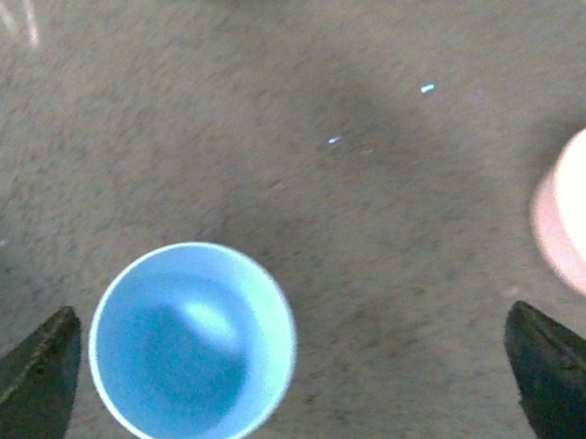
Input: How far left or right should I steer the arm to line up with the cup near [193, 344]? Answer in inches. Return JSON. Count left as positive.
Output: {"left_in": 1.4}
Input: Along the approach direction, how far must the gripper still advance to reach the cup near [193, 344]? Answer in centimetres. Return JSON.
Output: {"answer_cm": 13.6}
